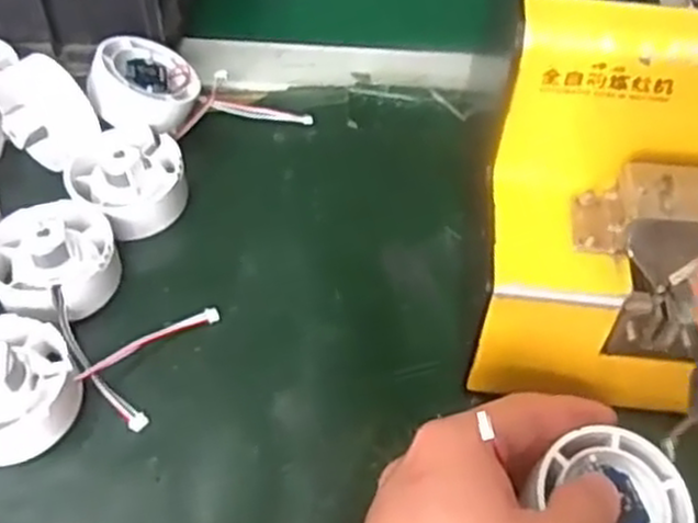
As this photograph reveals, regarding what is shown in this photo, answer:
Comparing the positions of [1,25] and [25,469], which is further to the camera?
[1,25]

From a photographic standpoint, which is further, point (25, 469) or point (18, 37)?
point (18, 37)

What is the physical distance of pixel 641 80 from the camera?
0.27 metres

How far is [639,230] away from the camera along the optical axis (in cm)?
28.5

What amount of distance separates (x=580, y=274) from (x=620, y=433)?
0.197 ft

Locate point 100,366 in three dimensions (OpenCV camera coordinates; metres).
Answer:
(-0.104, 0.044, 0.348)

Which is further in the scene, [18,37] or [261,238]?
[18,37]

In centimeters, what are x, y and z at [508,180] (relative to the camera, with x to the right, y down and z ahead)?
(6.0, -3.1, 30.7)

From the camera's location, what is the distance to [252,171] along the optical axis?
0.42m

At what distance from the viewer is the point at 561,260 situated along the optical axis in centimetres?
29.1

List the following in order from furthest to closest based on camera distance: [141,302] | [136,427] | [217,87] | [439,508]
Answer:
[217,87] → [141,302] → [136,427] → [439,508]

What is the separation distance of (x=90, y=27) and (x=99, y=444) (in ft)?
0.79

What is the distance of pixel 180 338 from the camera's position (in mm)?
362

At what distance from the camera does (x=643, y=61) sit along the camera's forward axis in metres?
0.27

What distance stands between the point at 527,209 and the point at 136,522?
0.612 ft

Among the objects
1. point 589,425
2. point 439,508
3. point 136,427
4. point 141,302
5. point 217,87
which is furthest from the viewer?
point 217,87

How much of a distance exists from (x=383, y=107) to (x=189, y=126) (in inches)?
4.16

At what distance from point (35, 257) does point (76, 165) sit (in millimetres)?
63

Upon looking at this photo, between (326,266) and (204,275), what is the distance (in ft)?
0.19

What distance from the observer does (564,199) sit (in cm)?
30.2

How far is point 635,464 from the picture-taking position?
0.29 metres

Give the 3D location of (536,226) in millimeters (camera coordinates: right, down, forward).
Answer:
(69, -13, 298)

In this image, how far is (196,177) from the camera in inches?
16.49
